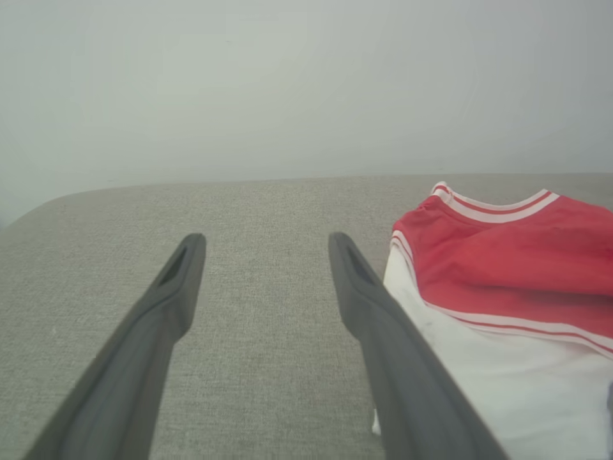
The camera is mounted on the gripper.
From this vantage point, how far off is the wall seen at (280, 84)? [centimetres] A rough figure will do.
51
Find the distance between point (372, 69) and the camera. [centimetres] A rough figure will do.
50
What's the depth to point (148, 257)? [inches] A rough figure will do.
11
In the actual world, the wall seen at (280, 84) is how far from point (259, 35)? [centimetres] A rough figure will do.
8
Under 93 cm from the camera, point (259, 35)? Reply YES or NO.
YES
